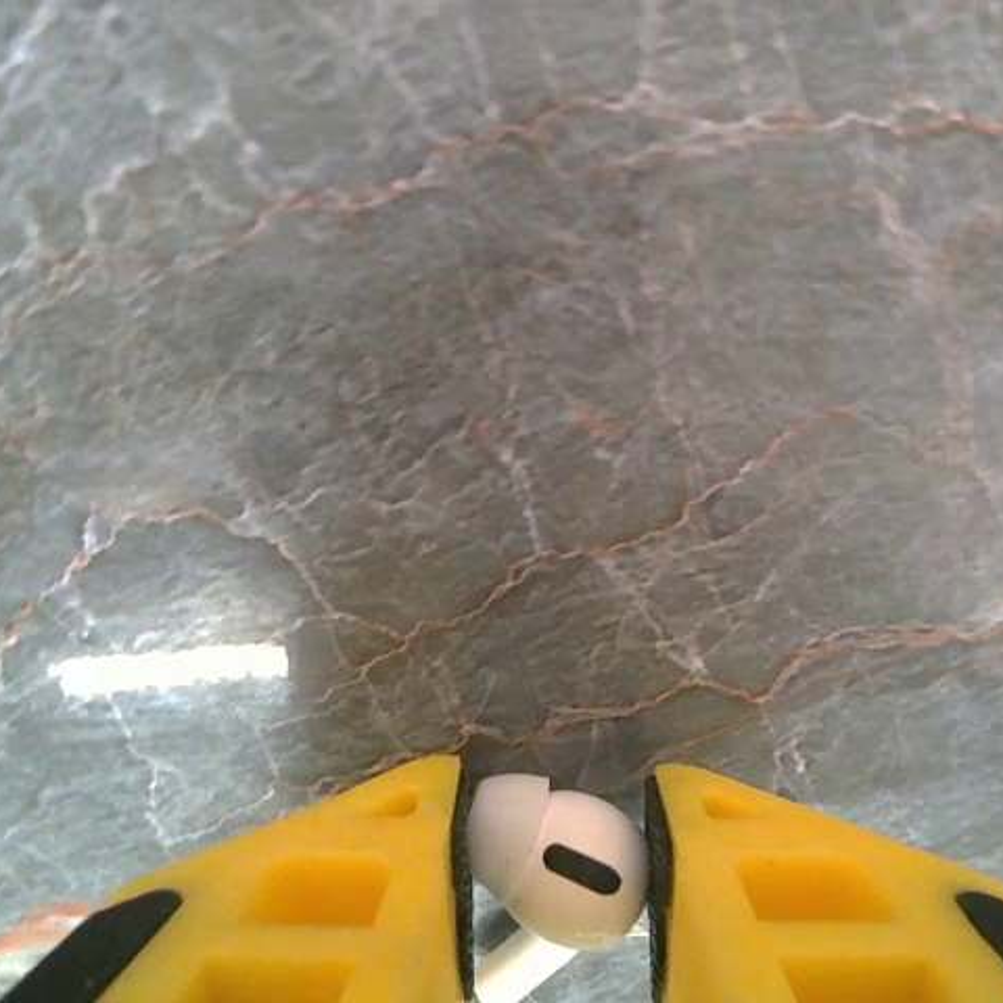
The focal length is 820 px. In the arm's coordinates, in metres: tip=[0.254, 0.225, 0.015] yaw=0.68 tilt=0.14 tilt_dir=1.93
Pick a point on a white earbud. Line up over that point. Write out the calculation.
White earbud: pixel (556, 857)
Where the gripper would land: (567, 801)
Gap right in the picture ≈ -0.001 m
Gap up in the picture ≈ 0.000 m
Picture right, in the arm's axes = (cos(yaw), sin(yaw)) = (cos(0.68), sin(0.68)) = (0.778, 0.629)
Picture up, in the arm's axes = (-sin(yaw), cos(yaw)) = (-0.629, 0.778)
Move = gap right × picture right + gap up × picture up = -0.001 × (0.778, 0.629) + 0.000 × (-0.629, 0.778) = (-0.001, -0.001) m
Goal = tip + move = (0.254, 0.225) + (-0.001, -0.001) = (0.253, 0.224) m
Length of the move = √((-0.001)² + (-0.001)²) = 0.001 m
Lined up to begin with (within 0.02 m)? 0.001 < 0.02, so yes
